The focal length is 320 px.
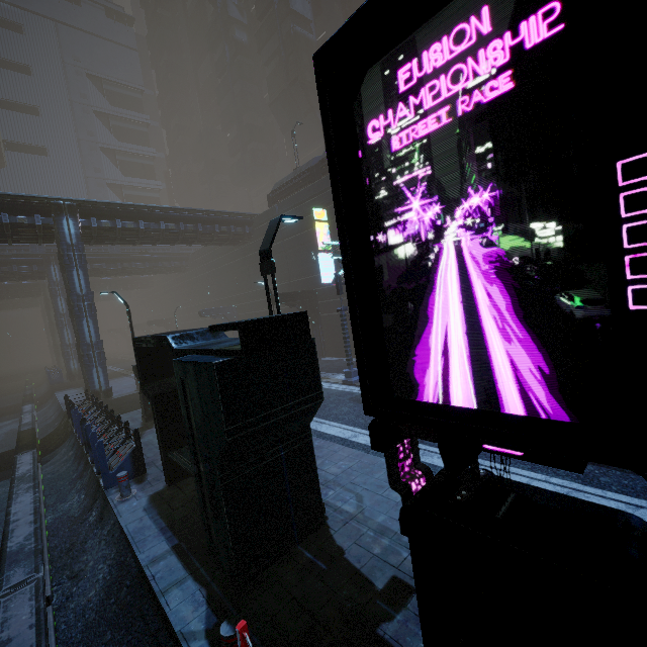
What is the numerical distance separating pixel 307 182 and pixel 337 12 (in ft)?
101

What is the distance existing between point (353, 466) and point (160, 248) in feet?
118

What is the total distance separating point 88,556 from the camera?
707cm

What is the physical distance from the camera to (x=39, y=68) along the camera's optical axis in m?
49.9

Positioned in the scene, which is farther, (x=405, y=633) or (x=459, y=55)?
(x=405, y=633)

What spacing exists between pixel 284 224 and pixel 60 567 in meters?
21.9

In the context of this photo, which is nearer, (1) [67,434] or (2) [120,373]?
(1) [67,434]

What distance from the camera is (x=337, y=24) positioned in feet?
124

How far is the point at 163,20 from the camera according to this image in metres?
62.1

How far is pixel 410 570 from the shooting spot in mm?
4613

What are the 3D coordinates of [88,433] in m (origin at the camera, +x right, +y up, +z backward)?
(-7.33, -3.42, -10.09)

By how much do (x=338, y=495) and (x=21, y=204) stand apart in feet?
73.7

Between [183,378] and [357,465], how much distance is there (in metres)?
4.70

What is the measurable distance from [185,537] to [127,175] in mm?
68111

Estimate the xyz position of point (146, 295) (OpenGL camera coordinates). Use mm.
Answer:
(-29770, 4665, -54281)

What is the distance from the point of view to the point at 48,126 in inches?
1975

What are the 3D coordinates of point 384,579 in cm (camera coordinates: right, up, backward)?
(86, -359, -453)

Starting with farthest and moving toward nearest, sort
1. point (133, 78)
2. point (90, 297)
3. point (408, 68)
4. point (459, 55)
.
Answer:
point (133, 78)
point (90, 297)
point (408, 68)
point (459, 55)

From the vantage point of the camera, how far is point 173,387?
8289 mm

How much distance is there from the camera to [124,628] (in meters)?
5.07

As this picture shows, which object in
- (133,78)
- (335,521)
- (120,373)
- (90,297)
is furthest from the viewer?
(133,78)

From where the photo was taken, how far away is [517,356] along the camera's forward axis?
2.06 m

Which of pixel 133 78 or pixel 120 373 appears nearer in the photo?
pixel 120 373
